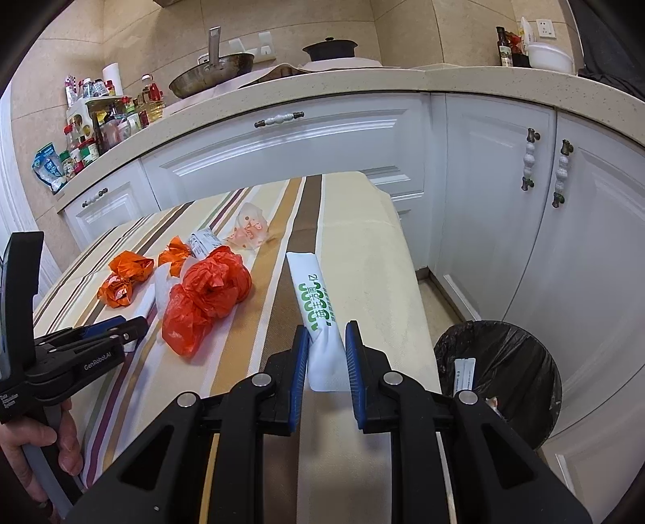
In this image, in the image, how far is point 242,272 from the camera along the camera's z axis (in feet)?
0.562

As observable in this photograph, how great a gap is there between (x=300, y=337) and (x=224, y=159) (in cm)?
58.4

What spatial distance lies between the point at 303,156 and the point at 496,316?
0.650 m

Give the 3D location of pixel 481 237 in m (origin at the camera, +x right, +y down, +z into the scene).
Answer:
(0.395, -0.085, 0.535)

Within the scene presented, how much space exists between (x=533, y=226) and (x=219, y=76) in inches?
36.13

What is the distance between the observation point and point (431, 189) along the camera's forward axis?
696 mm

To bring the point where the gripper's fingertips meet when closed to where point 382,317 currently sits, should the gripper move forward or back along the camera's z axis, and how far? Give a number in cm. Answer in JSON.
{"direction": "forward", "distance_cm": 3.4}

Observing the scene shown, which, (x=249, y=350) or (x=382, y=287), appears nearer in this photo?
(x=249, y=350)

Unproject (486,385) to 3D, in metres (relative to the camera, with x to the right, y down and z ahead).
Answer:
(0.304, 0.217, 0.360)

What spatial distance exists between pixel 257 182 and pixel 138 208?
365mm

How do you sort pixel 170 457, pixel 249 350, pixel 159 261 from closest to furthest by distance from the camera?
1. pixel 170 457
2. pixel 249 350
3. pixel 159 261

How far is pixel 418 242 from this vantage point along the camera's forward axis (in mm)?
823

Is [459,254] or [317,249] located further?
[459,254]

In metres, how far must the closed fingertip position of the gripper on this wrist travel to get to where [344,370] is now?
0.022

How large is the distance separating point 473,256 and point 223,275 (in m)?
0.649

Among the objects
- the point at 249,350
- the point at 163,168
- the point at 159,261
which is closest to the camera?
the point at 249,350

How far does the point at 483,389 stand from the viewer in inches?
14.12

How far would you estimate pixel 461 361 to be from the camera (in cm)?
39.9

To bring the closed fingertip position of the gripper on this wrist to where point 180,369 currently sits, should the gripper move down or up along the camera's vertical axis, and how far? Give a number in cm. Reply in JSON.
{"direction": "down", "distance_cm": 3.6}

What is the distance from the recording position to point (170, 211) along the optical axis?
1.529 ft

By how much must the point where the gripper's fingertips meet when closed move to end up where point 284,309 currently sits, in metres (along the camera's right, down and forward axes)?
(-0.033, -0.008, 0.054)

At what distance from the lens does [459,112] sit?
0.445m

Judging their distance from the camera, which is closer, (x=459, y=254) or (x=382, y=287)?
(x=382, y=287)

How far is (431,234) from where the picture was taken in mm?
797

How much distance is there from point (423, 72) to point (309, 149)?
1.264 ft

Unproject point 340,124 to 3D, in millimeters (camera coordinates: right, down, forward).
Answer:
(35, -370, 544)

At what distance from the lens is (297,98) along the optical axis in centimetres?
47.7
